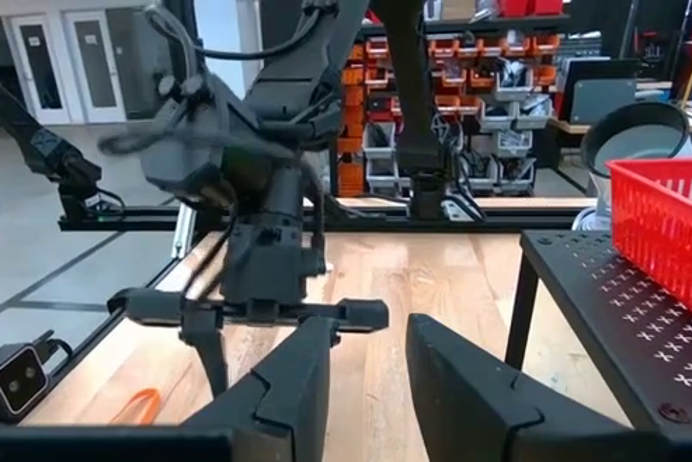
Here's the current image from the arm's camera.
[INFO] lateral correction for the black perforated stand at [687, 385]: right
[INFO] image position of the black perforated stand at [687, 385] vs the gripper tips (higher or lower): lower
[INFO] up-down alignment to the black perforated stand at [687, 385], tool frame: down 5.8 cm
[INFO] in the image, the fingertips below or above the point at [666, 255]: below
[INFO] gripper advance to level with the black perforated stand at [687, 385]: 5.7 cm
